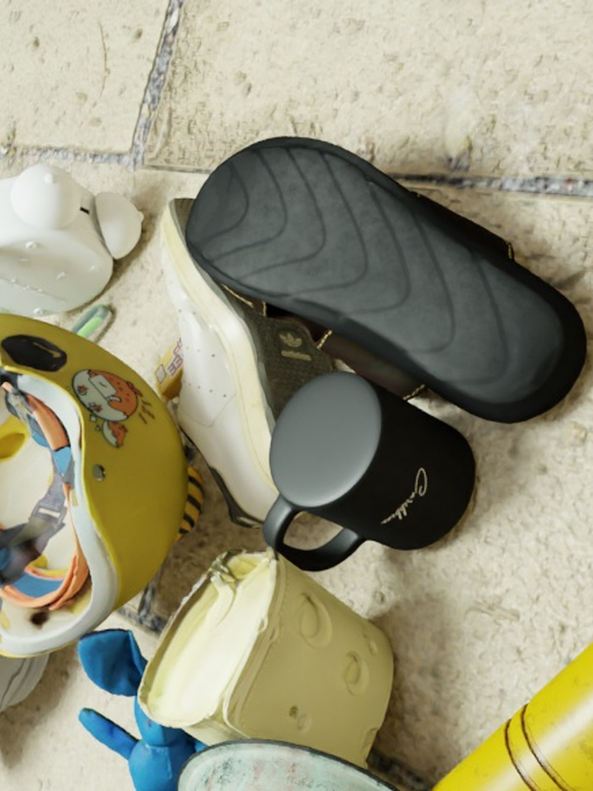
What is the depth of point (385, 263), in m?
0.68
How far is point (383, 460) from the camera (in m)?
0.66
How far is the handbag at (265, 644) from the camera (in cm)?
69.8
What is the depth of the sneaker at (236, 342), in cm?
81.9
